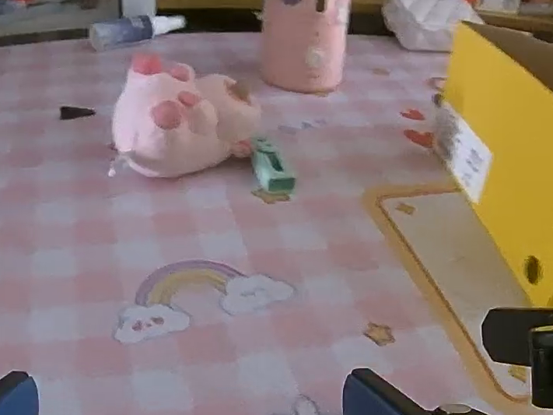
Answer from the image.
What width must the gripper clear to close on the pink plush toy? (in cm)
Roughly 10.4cm.

